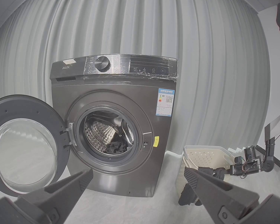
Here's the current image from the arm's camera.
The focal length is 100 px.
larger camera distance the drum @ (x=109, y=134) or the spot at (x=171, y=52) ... spot at (x=171, y=52)
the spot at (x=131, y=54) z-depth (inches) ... 14.0
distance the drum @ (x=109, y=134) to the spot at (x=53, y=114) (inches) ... 11.8
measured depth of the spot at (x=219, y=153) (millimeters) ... 620
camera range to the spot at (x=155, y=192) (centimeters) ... 57.9
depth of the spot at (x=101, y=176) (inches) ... 19.0
